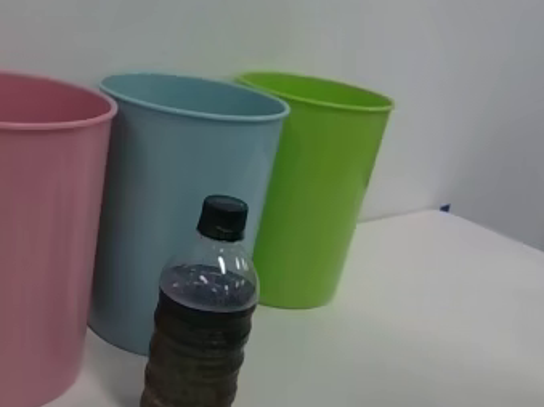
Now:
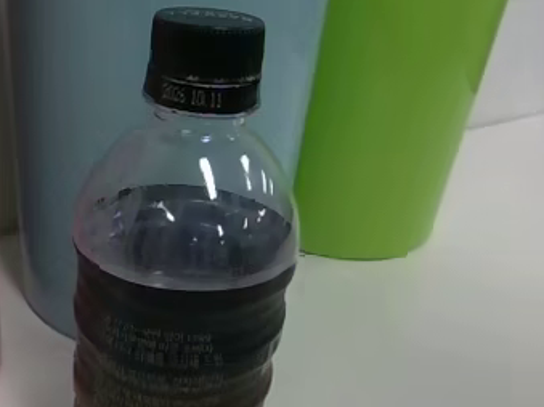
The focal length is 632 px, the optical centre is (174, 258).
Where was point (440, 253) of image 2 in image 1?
[343, 306]
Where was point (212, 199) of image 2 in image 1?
[223, 274]
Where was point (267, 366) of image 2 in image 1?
[242, 350]
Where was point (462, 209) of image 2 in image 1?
[362, 278]
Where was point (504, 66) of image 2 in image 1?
[398, 178]
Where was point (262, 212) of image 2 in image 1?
[243, 281]
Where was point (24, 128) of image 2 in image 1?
[108, 228]
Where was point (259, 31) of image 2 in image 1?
[245, 210]
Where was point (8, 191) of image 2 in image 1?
hidden
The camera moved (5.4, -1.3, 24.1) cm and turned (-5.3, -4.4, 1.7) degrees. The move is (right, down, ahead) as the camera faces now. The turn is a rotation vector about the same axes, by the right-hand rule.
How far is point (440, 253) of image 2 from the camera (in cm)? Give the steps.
In image 1: (343, 306)
Lens distortion: small
Corrected for the turn = (343, 306) rotated by (5.3, 4.4, -1.7) degrees = (396, 242)
Parallax in x = 396 - 440 = -44 px
Pixels from centre = 396 - 174 = 222 px
Depth = (focal length * move right - pixels from centre * move ahead) / parallax = (632 * 5.4 - 222 * 24.1) / (-44) = (3412.8 - 5350.2) / (-44) = -1937.4 / (-44) = 44.0 cm
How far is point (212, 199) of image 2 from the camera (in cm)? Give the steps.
In image 1: (223, 274)
Lens distortion: small
Corrected for the turn = (223, 274) rotated by (5.3, 4.4, -1.7) degrees = (272, 213)
Parallax in x = 272 - 212 = 60 px
Pixels from centre = 272 - 174 = 98 px
Depth = (focal length * move right - pixels from centre * move ahead) / parallax = (632 * 5.4 - 98 * 24.1) / 60 = (3412.8 - 2361.8) / 60 = 1051 / 60 = 17.5 cm
